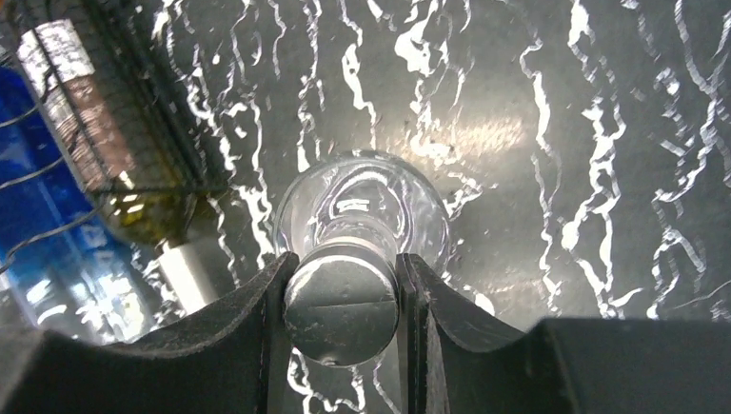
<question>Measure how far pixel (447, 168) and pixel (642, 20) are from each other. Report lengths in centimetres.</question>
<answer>17.9 centimetres</answer>
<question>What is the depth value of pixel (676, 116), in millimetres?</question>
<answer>303 millimetres</answer>
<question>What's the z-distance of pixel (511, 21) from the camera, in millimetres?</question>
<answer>320 millimetres</answer>
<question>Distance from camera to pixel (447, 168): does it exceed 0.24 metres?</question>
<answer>yes</answer>
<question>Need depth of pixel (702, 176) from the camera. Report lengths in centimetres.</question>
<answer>30.2 centimetres</answer>
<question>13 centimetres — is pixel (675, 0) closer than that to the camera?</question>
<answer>no</answer>
